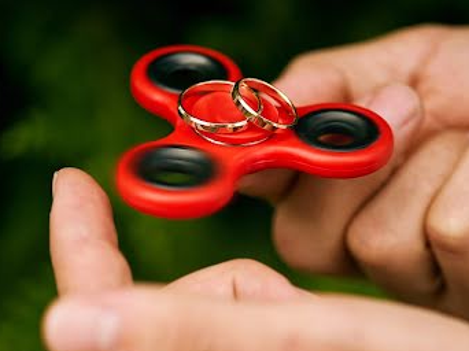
Operator: how far between the pair of wedding rings at (242, 100) and the second gold ring at (207, 92)
Give it in cm. Roughly is fine. Tell me briefly.
Robot: That's roughly 2 centimeters.
Operator: The second gold ring at (207, 92), length end to end, in cm? Roughly is fine. Tell me briefly.
Robot: Probably 2 centimeters.
Operator: So how long's the pair of wedding rings, in cm? Roughly is fine. Tell me briefly.
Robot: 3 centimeters end to end.
